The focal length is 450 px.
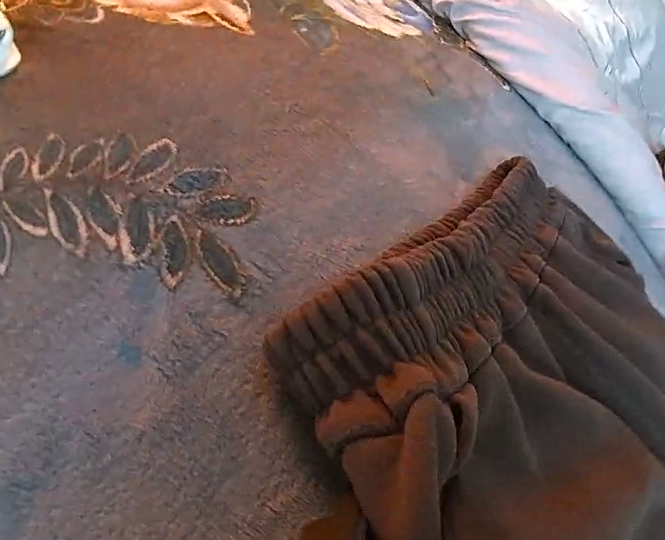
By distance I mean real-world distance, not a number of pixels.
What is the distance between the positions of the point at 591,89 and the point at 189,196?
0.416 m

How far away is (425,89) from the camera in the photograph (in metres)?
0.309

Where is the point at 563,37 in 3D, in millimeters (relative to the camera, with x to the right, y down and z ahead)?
(294, -340, 509)

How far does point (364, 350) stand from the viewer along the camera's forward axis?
0.124 meters

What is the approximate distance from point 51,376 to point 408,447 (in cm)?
9.7

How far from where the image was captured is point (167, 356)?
122mm

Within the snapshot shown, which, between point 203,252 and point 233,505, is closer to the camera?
point 233,505

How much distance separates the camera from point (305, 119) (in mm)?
216

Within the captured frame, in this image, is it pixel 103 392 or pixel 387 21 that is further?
pixel 387 21

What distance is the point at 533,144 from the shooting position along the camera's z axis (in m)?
0.363

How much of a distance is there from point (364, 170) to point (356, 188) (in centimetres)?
1.6

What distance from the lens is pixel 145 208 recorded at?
0.145 metres

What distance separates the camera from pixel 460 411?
0.406 ft

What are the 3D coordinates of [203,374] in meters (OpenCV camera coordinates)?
(-0.037, 0.029, 0.124)

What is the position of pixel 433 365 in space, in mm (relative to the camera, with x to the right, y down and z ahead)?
(30, 28, 129)

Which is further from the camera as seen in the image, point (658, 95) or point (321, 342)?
point (658, 95)

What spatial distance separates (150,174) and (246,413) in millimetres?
93

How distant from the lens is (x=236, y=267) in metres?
0.150

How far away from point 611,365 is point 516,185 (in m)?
0.101

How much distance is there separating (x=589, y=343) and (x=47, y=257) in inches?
8.38

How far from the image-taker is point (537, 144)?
37.1 centimetres

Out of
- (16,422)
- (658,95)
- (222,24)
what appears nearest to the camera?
(16,422)

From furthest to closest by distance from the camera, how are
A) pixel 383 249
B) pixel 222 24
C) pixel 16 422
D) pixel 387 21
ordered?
pixel 387 21 → pixel 222 24 → pixel 383 249 → pixel 16 422
